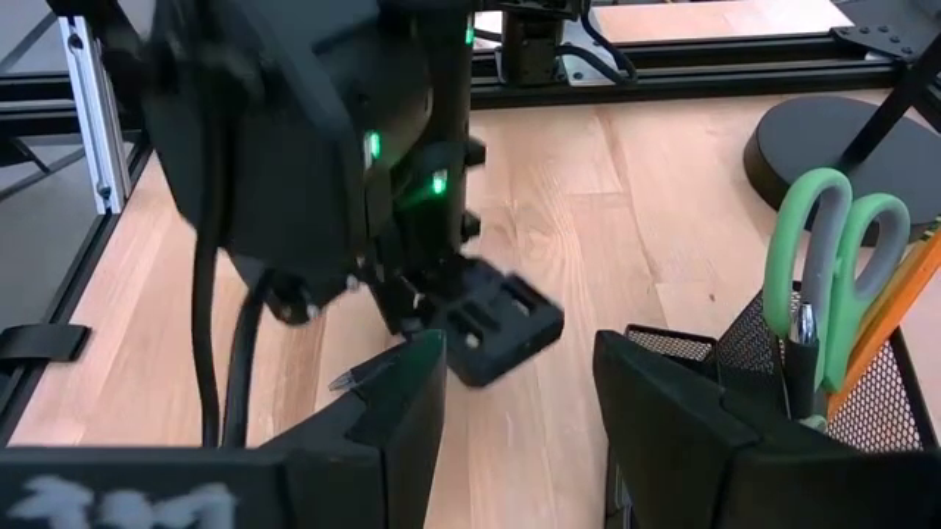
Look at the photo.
What side-to-side motion aligns the claw with the green-handled scissors at column 841, row 294? Round it.
6in right

How far ahead of your fingertips is the pen at column 802, row 344, counting only the way the gripper faces? Round it.
3in

left or right to line up w/ the pen at column 802, row 344?
right

Should the hand be moved left or right to match up with the orange pencil at column 884, row 316?
right

Would a 7in advance of the TCP along its approach vector fall short of the orange pencil at column 884, row 316? Return a boolean.
false

By how much should the gripper move forward to bring its tips level with the green-handled scissors at column 841, row 294? Round it.
3in

